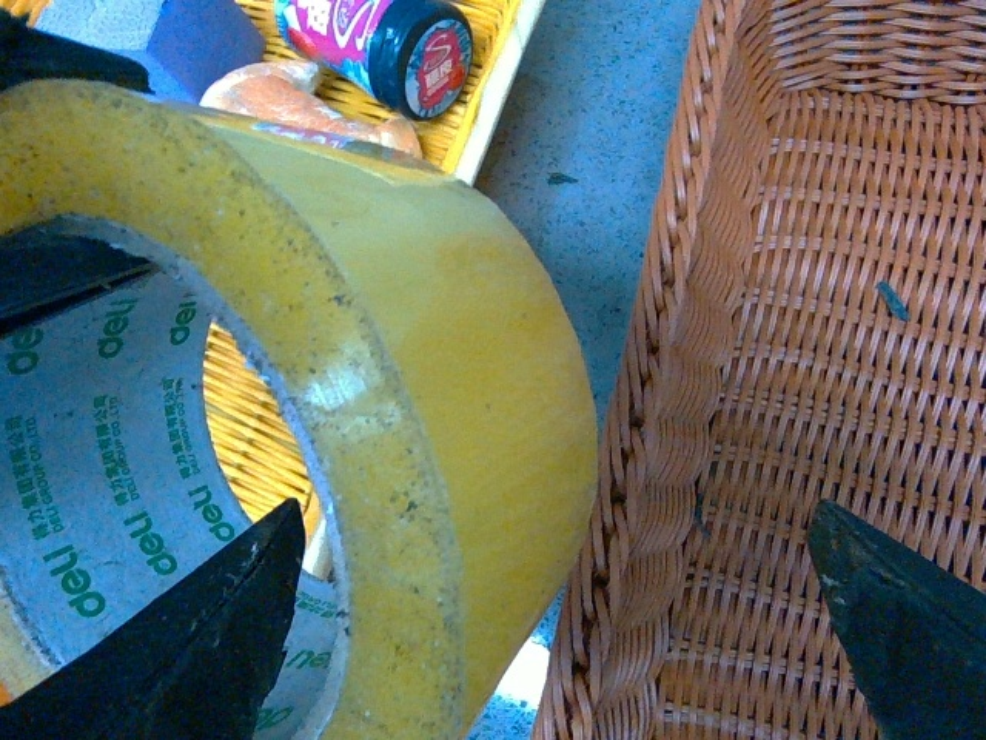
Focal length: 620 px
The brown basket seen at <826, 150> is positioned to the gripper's right.
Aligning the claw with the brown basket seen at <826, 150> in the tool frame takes 12 cm to the right and 3 cm up.
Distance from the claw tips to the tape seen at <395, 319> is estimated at 5 cm.
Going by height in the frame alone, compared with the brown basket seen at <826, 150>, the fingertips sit lower.
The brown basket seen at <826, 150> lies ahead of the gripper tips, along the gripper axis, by 18 cm.
